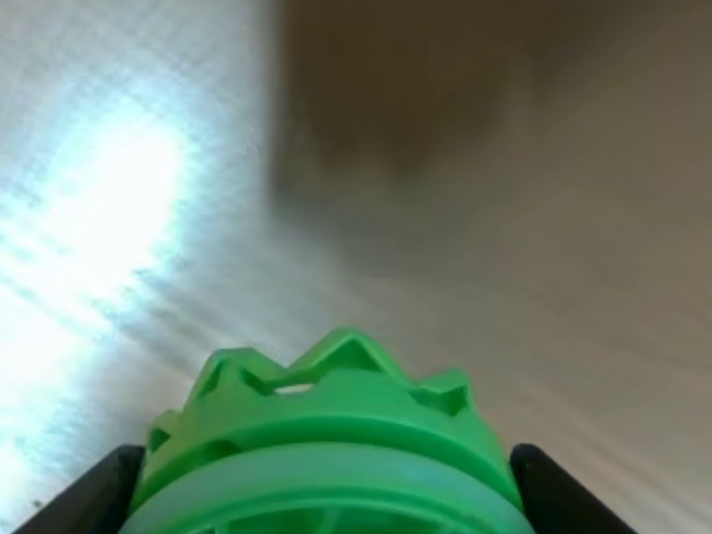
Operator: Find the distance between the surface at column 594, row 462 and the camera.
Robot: 188 mm
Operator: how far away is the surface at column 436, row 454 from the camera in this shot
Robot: 72 mm
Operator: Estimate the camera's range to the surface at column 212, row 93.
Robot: 132 mm
